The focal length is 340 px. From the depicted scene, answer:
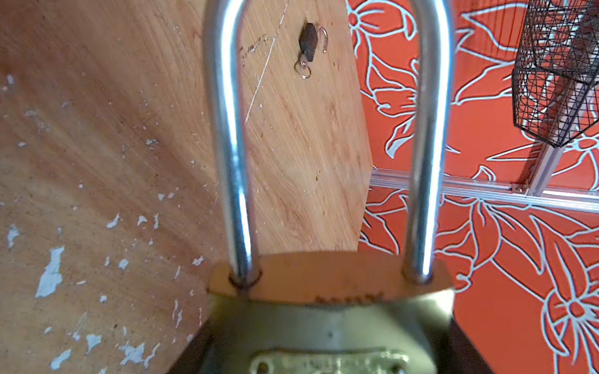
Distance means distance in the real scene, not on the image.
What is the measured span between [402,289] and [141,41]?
0.593 ft

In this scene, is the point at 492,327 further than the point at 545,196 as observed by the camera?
No

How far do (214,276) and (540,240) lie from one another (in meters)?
0.890

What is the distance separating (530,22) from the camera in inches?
17.04

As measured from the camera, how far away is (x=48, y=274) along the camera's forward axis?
0.163 m

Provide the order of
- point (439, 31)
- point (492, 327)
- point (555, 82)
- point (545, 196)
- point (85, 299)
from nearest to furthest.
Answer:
point (439, 31)
point (85, 299)
point (555, 82)
point (492, 327)
point (545, 196)

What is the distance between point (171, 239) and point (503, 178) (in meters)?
0.826

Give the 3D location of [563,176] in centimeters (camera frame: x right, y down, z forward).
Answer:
(60.5, -2.3, 72.9)

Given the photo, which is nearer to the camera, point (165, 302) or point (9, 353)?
point (9, 353)

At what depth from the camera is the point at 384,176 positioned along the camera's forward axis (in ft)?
3.030

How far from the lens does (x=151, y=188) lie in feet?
0.683

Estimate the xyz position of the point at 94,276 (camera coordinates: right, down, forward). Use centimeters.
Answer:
(-10.0, 4.0, 18.4)

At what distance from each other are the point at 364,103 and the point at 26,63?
2.163 ft

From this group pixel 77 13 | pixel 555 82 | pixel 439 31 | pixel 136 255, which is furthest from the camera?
pixel 555 82

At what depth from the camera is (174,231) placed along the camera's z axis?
23.1 centimetres

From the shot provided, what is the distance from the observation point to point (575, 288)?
2.284ft

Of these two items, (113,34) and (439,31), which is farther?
(113,34)

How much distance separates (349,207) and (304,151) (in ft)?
0.935

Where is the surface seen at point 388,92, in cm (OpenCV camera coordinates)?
(19.1, -18.9, 68.3)

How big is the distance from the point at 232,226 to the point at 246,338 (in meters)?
0.025

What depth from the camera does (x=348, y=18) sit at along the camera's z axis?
572mm

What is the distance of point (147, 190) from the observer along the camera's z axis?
20.6cm

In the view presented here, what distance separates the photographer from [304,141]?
0.418m
